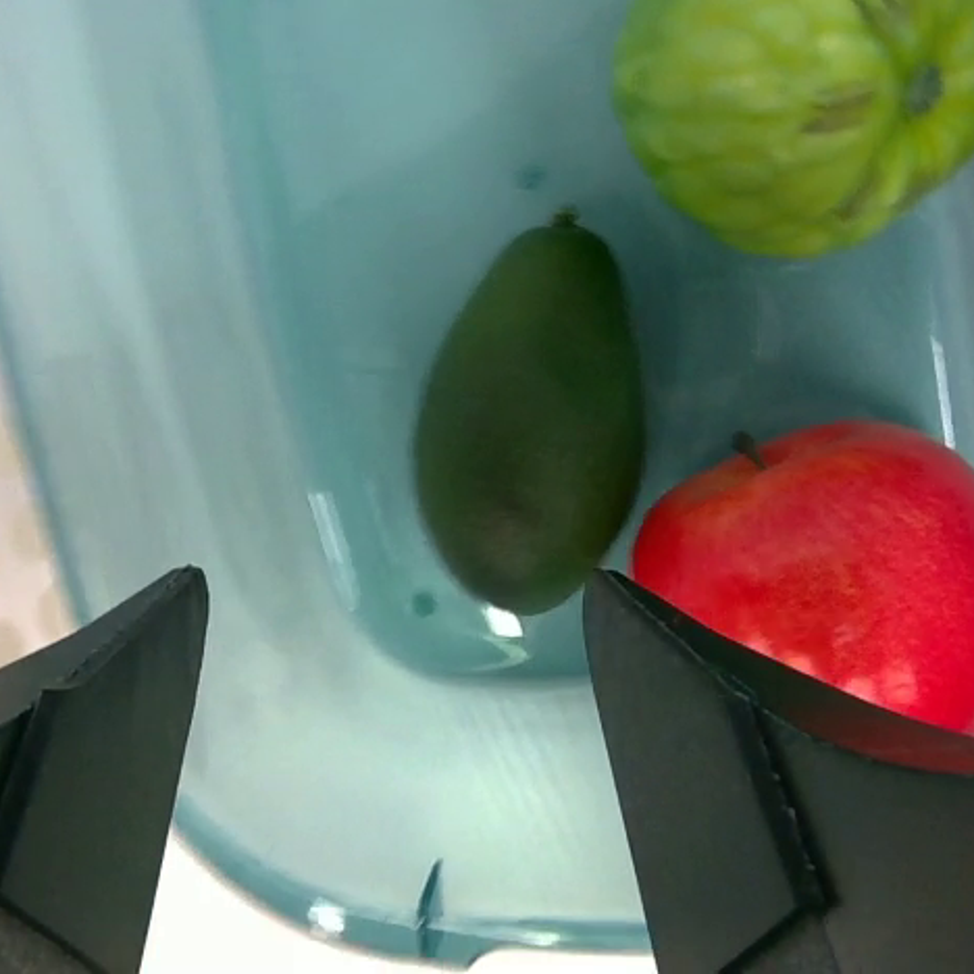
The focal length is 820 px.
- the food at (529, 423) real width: 5cm
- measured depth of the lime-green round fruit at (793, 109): 15cm
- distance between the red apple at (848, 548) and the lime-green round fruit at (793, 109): 8cm
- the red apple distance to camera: 15cm
